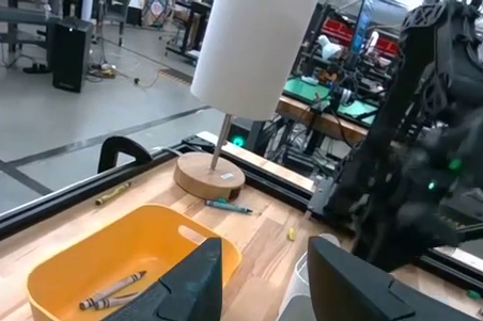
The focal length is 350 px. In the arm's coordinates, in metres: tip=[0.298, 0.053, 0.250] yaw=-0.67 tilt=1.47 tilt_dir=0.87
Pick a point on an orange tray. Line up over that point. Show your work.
Orange tray: at (106, 271)
Going straight down, the gripper lands: below the image
Offset right in the image ≈ -0.096 m
Offset up in the image ≈ 0.233 m
Image right, in the arm's axes = (cos(yaw), sin(yaw)) = (cos(-0.67), sin(-0.67)) = (0.784, -0.621)
Image up, in the arm's axes = (-sin(yaw), cos(yaw)) = (0.621, 0.784)
Move = offset right * image right + offset up * image up = -0.096 * (0.784, -0.621) + 0.233 * (0.621, 0.784) = (0.069, 0.242) m
New position = tip + move = (0.298, 0.053) + (0.069, 0.242) = (0.367, 0.295) m
Length of the move = sqrt(0.069^2 + 0.242^2) = 0.252 m
Lined up to begin with (within 0.02 m)? 0.252 >= 0.02, so no
